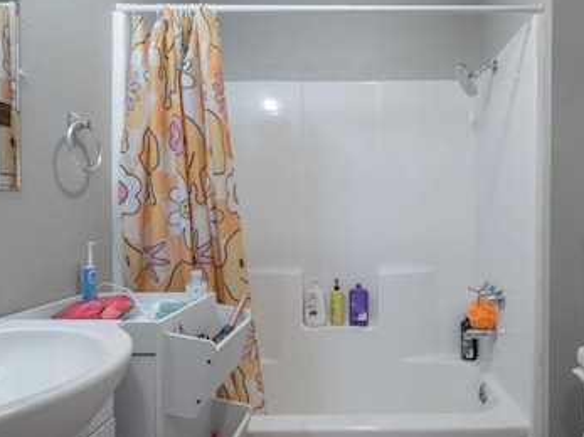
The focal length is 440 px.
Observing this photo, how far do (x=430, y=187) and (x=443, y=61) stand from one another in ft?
2.26

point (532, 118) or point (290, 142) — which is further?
point (290, 142)

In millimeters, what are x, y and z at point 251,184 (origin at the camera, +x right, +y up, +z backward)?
(-186, 183, -2387)

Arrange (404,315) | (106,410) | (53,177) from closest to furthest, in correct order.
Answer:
1. (106,410)
2. (53,177)
3. (404,315)

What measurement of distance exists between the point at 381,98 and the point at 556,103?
106 centimetres

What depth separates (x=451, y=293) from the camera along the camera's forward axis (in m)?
2.18

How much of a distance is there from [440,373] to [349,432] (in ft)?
2.48

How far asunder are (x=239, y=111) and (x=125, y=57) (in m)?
0.77

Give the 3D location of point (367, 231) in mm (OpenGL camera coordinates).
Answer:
(416, -66, -2293)

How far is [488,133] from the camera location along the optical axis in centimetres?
191

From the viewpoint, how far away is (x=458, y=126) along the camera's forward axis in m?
2.19

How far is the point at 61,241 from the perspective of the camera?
143cm

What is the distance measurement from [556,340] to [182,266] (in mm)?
1296

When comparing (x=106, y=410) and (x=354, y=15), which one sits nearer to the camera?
(x=106, y=410)

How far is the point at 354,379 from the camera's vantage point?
220 centimetres

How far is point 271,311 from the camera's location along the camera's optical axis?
7.58ft

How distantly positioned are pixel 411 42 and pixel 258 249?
4.50ft

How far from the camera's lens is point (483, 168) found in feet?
6.56

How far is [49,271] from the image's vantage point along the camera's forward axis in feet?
4.52

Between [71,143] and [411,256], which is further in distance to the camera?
[411,256]

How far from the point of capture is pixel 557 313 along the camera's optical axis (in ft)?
4.33

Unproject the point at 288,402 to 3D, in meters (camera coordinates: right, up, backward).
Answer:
(0.01, -0.92, -2.25)

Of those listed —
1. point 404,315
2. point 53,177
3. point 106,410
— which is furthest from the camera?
point 404,315
